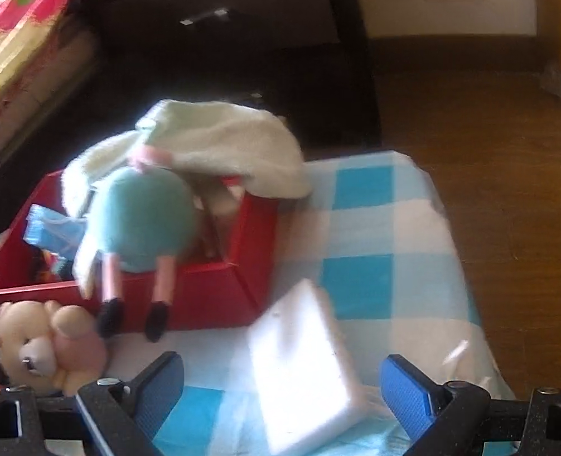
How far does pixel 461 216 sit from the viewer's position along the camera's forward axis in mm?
659

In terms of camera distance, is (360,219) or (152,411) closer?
(152,411)

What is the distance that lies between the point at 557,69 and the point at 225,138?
89.3 centimetres

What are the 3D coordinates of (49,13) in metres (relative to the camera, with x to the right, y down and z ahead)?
(-0.442, -0.427, 0.639)

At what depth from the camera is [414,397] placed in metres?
0.097

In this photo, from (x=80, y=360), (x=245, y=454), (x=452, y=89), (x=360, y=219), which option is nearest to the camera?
(x=245, y=454)

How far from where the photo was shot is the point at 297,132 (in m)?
0.851

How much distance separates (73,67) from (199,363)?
0.714 metres

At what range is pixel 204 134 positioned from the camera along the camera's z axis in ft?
1.049

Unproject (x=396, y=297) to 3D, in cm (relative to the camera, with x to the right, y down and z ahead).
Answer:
(8.0, 4.7, 27.5)

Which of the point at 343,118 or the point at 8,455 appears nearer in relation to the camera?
the point at 8,455

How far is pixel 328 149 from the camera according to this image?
86.0 centimetres

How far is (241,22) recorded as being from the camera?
0.689m

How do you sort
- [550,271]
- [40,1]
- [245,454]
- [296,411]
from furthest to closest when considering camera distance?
1. [40,1]
2. [550,271]
3. [245,454]
4. [296,411]

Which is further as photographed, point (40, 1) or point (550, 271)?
point (40, 1)

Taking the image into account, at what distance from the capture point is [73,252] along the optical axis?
13.06 inches

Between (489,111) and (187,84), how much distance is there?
0.675 metres

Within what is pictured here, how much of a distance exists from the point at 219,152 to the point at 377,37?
3.035 feet

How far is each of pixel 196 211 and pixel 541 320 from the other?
1.607 feet

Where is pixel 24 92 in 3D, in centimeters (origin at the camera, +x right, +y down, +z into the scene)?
(-45.1, -25.0, 61.0)

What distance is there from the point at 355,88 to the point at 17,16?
0.734m

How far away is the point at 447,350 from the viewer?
239 mm

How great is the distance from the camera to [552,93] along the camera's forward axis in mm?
836
